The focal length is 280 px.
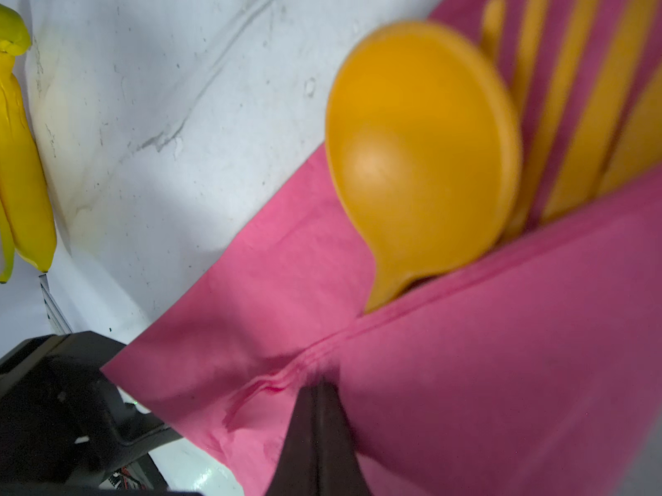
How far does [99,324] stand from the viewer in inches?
10.46

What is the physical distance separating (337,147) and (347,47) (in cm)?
2.4

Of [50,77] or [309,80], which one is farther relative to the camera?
[50,77]

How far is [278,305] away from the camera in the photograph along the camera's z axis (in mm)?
98

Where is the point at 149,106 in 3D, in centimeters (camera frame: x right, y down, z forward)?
(-8.6, -6.3, 12.5)

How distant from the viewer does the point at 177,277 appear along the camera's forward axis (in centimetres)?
14.6

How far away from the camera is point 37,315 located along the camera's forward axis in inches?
18.16

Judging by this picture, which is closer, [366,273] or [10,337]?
[366,273]

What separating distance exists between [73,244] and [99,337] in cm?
19.4

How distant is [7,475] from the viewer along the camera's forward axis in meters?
0.098

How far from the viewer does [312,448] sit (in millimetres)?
68

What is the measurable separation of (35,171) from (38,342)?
234mm

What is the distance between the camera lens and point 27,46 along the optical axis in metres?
0.208

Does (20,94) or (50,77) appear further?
(20,94)

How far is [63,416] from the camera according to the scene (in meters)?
0.123

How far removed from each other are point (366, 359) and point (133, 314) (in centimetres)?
19.8

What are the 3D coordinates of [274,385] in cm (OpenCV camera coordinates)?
(-2.2, 4.9, 10.7)

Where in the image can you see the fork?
[528, 77]
